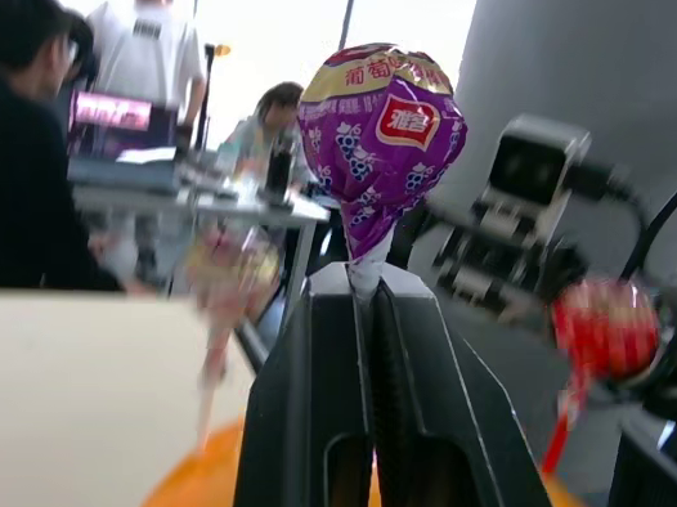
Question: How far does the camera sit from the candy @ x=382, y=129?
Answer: Approximately 8.8 cm.

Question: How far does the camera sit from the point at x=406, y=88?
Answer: Approximately 9.0 cm.

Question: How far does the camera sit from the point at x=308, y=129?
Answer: Approximately 9.5 cm.

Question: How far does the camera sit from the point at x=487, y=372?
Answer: Approximately 6.9 cm.

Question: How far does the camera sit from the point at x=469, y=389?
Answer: Approximately 6.5 cm.

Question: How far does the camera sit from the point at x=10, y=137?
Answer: Approximately 88.2 cm.

